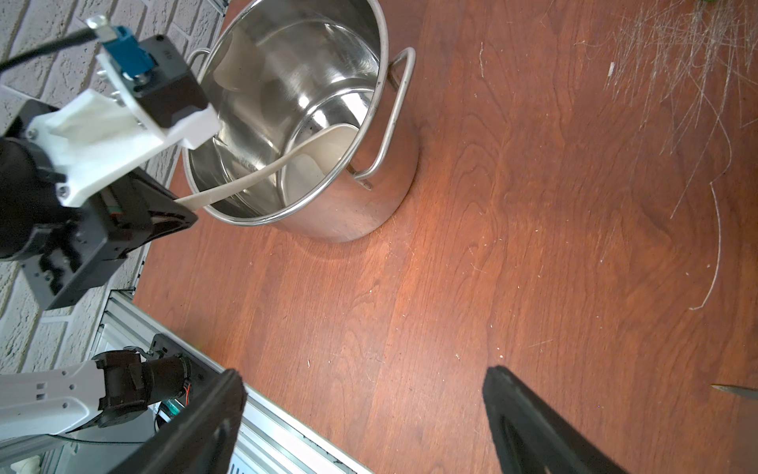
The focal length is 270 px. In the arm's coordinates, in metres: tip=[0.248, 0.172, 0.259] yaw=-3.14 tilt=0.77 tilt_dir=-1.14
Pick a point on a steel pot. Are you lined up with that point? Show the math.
Steel pot: pixel (296, 73)
Where the gripper would land if it went straight down: (446, 323)
Gap right in the picture: about -0.189 m
Gap up in the picture: about 0.331 m
Picture right, in the arm's axes = (cos(yaw), sin(yaw)) = (cos(-3.14), sin(-3.14)) = (-1.000, -0.002)
Picture up, in the arm's axes = (-sin(yaw), cos(yaw)) = (0.002, -1.000)
Move = gap right * picture right + gap up * picture up = -0.189 * (-1.000, -0.002) + 0.331 * (0.002, -1.000) = (0.190, -0.331) m
Target = tip + move = (0.248, 0.172) + (0.190, -0.331) = (0.438, -0.159) m
Length of the move = sqrt(0.190^2 + (-0.331)^2) = 0.382 m
Lined up (within 0.02 m)? 0.382 >= 0.02, so no
